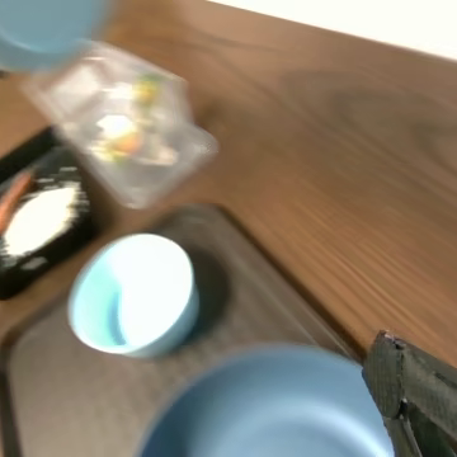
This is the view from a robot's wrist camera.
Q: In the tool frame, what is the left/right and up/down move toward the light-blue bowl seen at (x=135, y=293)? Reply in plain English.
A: You'd move 37mm to the left and 171mm down.
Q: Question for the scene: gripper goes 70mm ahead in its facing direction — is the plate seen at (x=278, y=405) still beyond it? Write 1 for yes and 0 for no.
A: 1
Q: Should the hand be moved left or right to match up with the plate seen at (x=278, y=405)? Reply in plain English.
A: From what I can see, right.
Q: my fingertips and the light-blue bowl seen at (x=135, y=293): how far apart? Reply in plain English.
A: Approximately 339mm.
